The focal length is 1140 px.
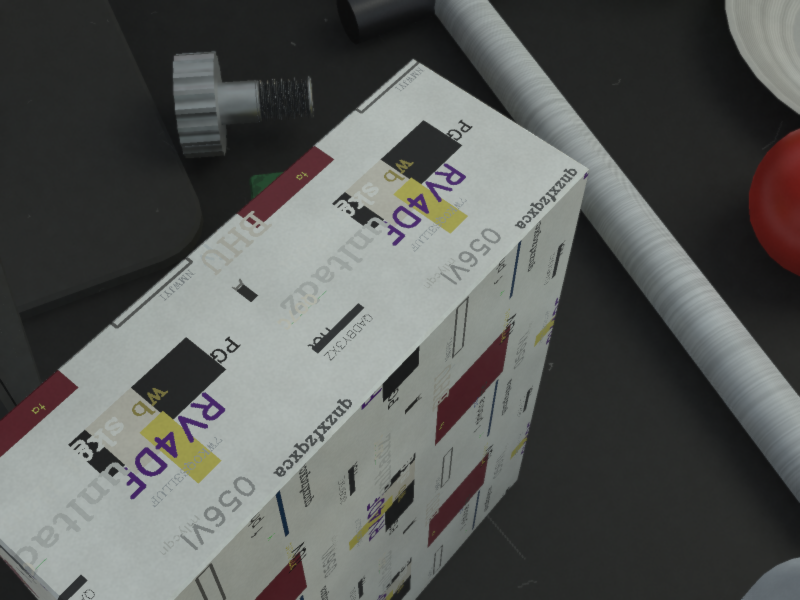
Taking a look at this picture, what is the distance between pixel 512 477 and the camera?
449mm

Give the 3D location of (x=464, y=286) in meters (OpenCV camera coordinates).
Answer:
(0.015, -0.003, 0.270)

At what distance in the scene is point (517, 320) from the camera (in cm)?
31.8

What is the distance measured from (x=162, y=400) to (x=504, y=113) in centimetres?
34.5

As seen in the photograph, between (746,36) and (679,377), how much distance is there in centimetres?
18.9

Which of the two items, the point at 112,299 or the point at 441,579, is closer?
the point at 441,579

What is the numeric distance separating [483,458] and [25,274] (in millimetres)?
232

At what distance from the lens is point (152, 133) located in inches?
21.33

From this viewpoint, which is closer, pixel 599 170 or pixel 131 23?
pixel 599 170

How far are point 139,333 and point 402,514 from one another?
114 millimetres

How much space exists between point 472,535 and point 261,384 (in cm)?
21.4

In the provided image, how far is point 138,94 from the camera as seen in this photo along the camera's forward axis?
555 millimetres

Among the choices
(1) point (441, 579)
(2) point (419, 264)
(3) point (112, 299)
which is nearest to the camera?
(2) point (419, 264)

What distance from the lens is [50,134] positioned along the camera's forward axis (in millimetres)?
541

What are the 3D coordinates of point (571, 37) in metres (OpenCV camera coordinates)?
(0.089, -0.135, 0.589)

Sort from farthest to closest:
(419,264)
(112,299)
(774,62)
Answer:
(774,62), (112,299), (419,264)

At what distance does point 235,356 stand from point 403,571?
0.513 feet

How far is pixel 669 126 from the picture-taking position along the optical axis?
55.8cm

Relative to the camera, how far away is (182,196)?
1.714 feet

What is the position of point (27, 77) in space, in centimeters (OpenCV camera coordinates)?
(-18.3, -10.9, 56.0)

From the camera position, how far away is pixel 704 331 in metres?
0.47

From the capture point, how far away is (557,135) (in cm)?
52.5

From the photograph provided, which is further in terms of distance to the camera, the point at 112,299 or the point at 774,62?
the point at 774,62
